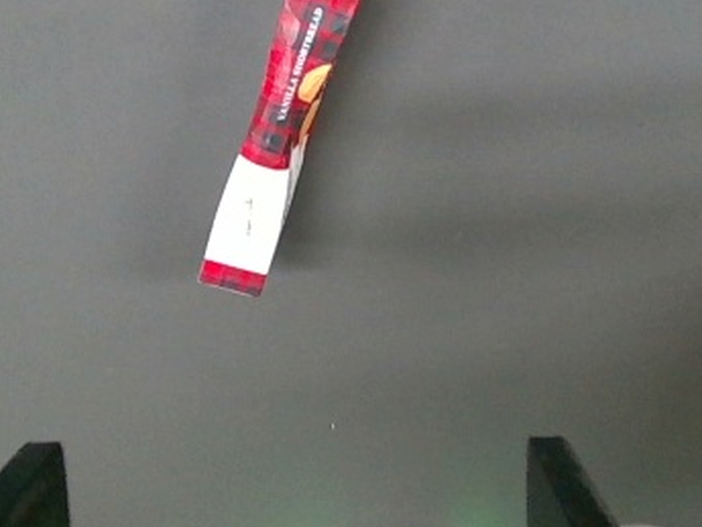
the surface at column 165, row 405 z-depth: 26.1 inches
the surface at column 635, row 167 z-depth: 22.9 inches
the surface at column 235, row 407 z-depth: 26.1 inches
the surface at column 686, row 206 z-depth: 23.4 inches
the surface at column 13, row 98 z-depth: 21.7 inches
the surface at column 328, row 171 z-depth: 22.8 inches
